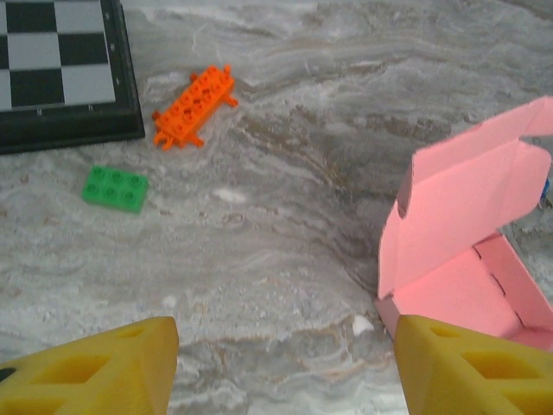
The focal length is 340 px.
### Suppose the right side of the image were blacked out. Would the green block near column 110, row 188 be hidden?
No

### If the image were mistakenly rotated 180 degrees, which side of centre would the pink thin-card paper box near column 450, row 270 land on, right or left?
Left

